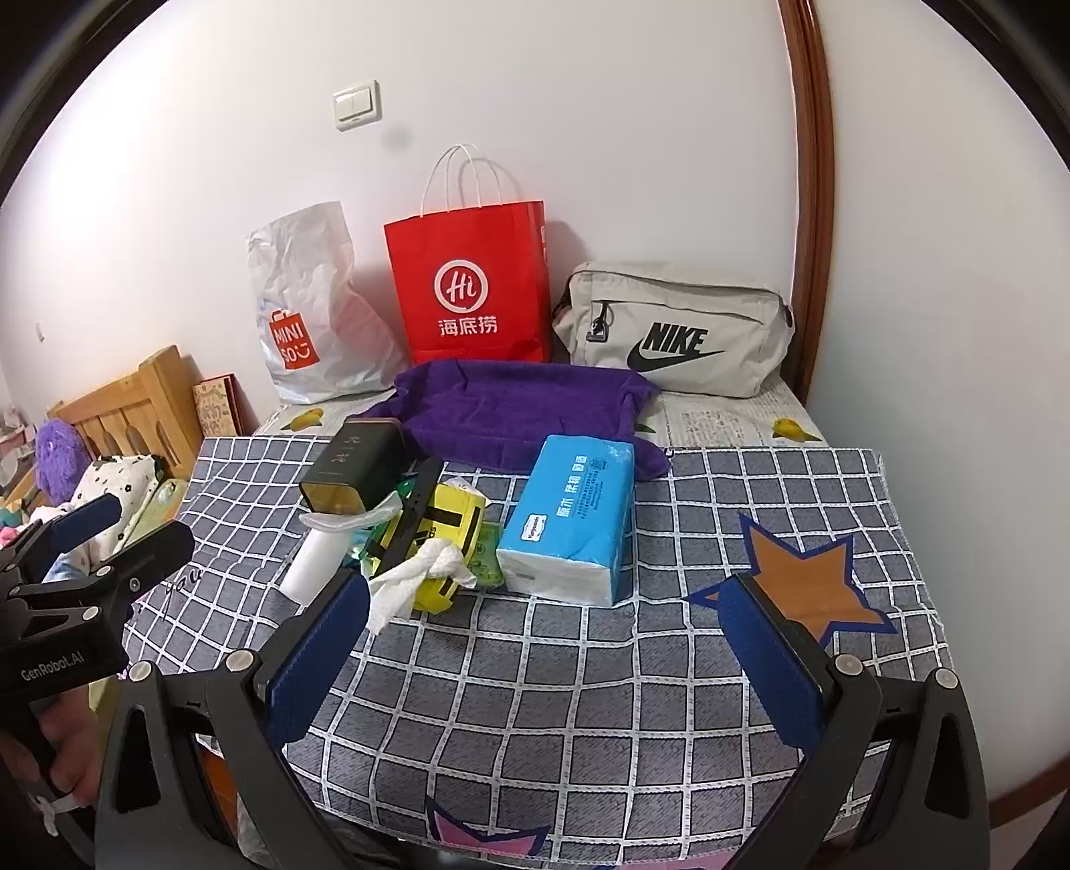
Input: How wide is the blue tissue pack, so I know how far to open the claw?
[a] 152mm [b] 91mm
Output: b
